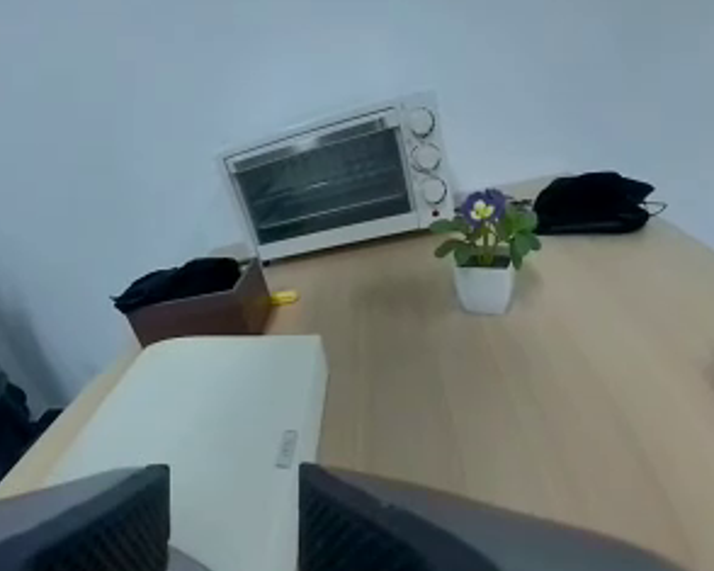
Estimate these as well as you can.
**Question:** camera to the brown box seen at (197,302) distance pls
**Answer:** 47.4 centimeters

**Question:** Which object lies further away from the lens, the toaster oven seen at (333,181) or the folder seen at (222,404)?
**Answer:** the toaster oven

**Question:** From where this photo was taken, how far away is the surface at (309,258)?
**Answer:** 78.1 centimeters

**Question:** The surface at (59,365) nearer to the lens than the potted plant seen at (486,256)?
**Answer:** no

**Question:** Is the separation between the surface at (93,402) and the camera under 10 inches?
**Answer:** no

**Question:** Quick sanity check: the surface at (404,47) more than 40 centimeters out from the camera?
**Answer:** yes

